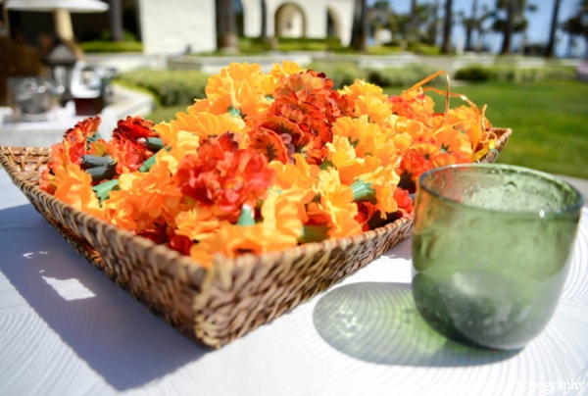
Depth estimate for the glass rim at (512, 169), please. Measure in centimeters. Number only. 39.6
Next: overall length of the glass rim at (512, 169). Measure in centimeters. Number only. 9.1
